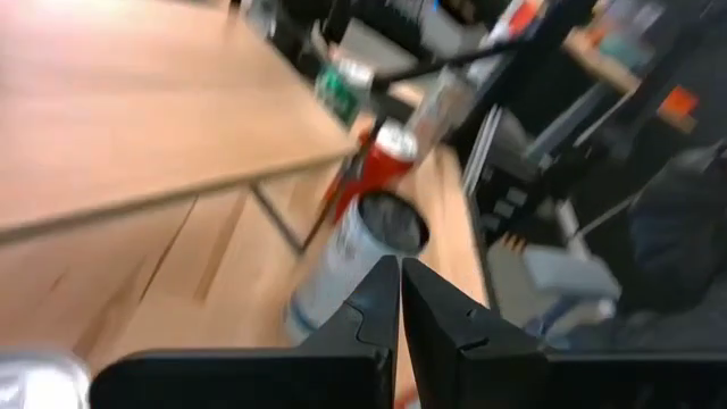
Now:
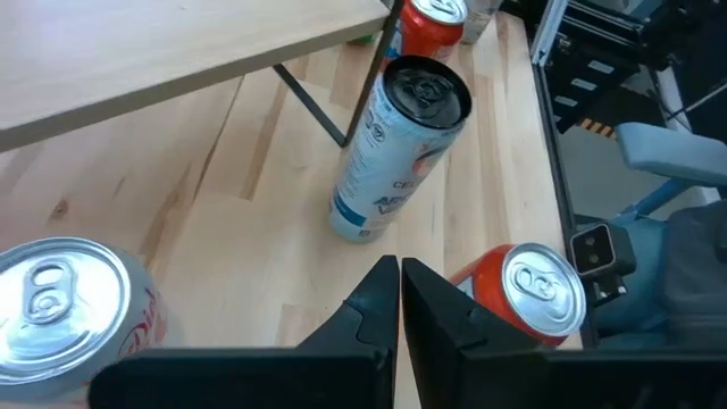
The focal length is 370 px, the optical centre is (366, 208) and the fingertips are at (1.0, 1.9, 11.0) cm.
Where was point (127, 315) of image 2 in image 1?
out of view
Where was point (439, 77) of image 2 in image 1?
[402, 208]
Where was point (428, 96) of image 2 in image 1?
[395, 222]
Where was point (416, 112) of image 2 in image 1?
[385, 235]
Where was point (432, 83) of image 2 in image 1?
[397, 212]
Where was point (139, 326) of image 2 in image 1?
out of view
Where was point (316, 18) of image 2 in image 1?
[299, 148]
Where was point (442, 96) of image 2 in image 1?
[405, 223]
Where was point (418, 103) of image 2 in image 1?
[386, 228]
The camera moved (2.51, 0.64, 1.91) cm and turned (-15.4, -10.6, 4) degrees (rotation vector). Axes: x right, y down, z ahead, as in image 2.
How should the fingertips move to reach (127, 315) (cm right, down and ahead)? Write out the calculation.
Match in image 1: out of view, so can't triangulate
Depth: about 14.3 cm
Right of the camera: about -9.4 cm
Down from the camera: about 4.2 cm
From the fingertips = (right, down, depth) - fingertips = (-9.4, 4.2, 14.3) - (1.0, 1.9, 11.0) = (-10.4, 2.3, 3.3) cm
Would the fingertips close on that exact spot? no
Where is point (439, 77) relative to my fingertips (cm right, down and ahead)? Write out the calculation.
Match in image 1: (402, 208)
Lens distortion: small
Without the rotation = (402, 208) rotated by (15.4, 10.6, -4) degrees = (473, 99)
Disparity in x = 473 - 439 = 34 px
Pixels from centre = 473 - 366 = 107 px
Depth = (focal length * move right - pixels from centre * move ahead) / disparity = (370 * 2.51 - 107 * 1.91) / 34 = (928.7 - 204.37) / 34 = 724.33 / 34 = 21.3 cm
Right of the camera = (x - centre x) * depth / focal length = (439 - 366) * 21.3 / 370 = 4.2 cm
Down from the camera = (y - centre y) * depth / focal length = (77 - 208) * 21.3 / 370 = -7.5 cm
From the fingertips = (right, down, depth) - fingertips = (4.2, -7.5, 21.3) - (1.0, 1.9, 11.0) = (3.2, -9.4, 10.3) cm
Would the fingertips close on that exact spot? no
